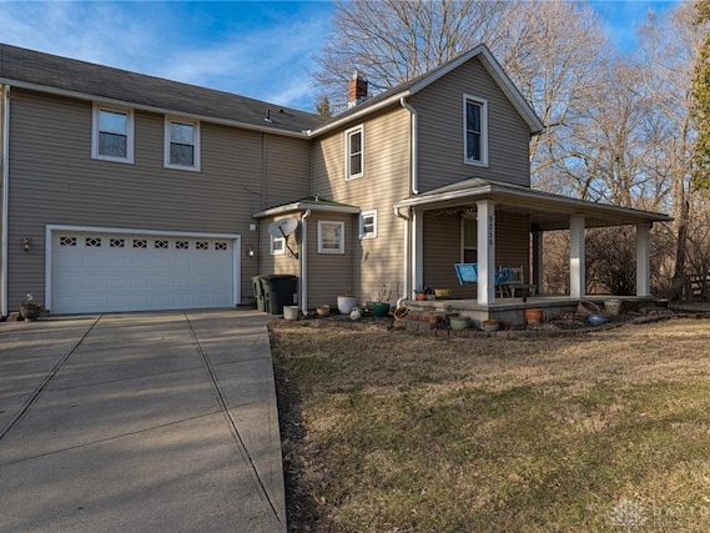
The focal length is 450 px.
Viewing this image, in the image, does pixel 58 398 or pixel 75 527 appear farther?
pixel 58 398

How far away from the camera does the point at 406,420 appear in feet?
12.5

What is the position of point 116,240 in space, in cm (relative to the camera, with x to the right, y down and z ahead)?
(-589, -65, 1097)

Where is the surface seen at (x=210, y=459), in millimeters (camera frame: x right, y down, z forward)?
(-1033, 1379, 3177)

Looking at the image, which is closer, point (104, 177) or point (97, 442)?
point (97, 442)

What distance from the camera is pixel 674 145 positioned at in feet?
60.5

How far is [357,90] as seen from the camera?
14361mm

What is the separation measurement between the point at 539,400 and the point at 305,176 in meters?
10.9

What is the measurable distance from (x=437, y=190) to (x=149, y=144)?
7.31 m

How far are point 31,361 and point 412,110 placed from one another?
8713 mm

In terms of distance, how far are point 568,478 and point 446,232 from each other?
8.80m

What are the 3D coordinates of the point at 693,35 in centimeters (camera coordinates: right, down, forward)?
(1275, -871, 1702)

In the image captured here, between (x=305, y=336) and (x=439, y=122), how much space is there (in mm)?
6460

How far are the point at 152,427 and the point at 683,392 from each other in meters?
4.82

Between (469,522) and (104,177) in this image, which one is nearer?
(469,522)

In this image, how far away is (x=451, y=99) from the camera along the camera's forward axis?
1133cm

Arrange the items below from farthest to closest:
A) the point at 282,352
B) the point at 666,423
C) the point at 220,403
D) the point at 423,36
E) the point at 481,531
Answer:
1. the point at 423,36
2. the point at 282,352
3. the point at 220,403
4. the point at 666,423
5. the point at 481,531

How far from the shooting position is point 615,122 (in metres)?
20.8

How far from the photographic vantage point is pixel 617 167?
2155 cm

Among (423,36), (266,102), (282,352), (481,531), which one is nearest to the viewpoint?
(481,531)

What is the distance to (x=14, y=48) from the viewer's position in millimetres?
11327

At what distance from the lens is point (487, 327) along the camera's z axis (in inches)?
325

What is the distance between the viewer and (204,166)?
12.0m
